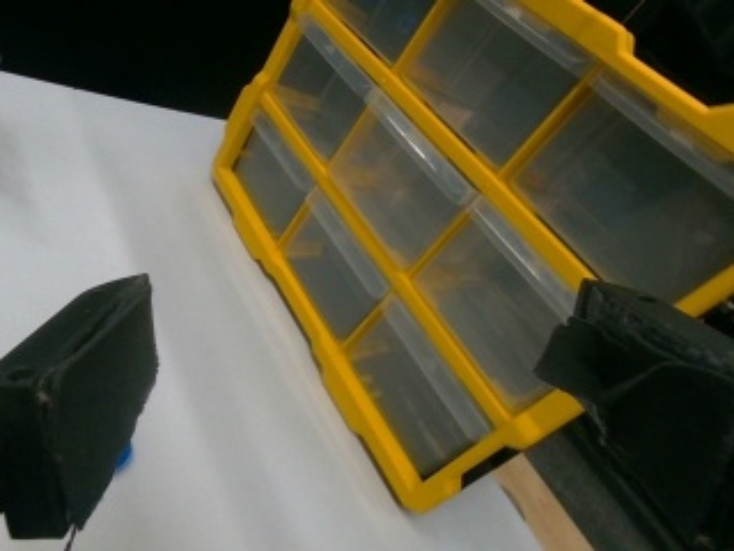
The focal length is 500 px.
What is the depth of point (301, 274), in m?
0.46
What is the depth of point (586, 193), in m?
0.28
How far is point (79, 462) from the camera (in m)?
0.07
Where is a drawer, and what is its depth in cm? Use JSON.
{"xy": [501, 299], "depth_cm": 31.9}
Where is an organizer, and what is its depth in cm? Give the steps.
Location: (466, 164)
Endpoints: (287, 304), (650, 72)
Size in pixels = √((650 - 287)² + (304 - 72)²) = 431 px
Actual size ≈ 31.1 cm
Distance = focal length × actual size / size in pixels = 500 × 31.1 / 431 = 36.1 cm
